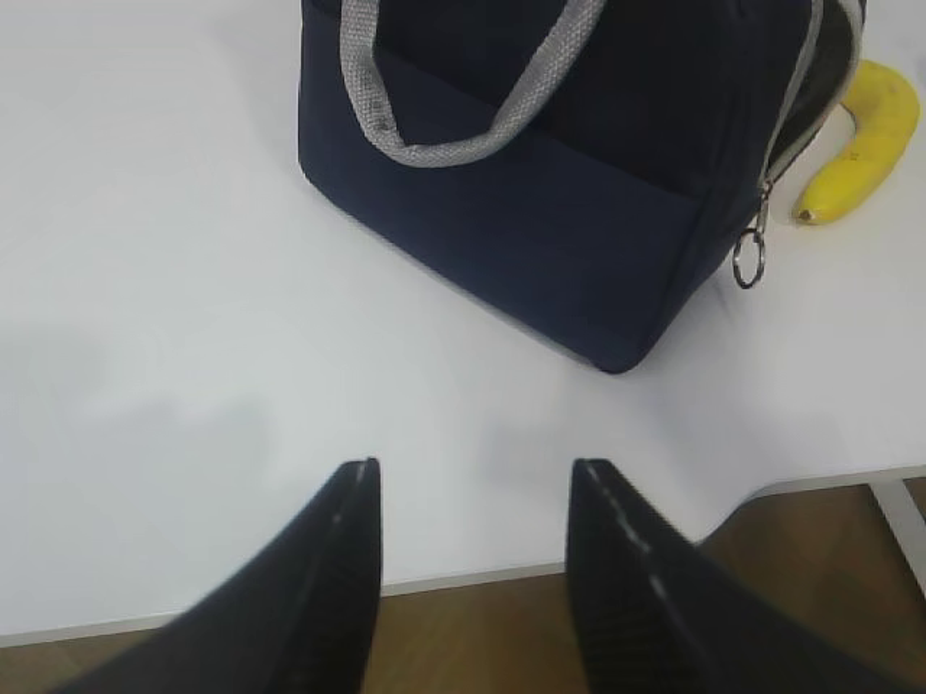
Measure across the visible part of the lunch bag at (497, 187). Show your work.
Real size ≈ 22.6 cm
Edges: (314, 187), (771, 187)
Size in the image = 771 - 314 = 457 px
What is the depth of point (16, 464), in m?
0.290
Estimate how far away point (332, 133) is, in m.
0.343
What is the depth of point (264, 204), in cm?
38.6
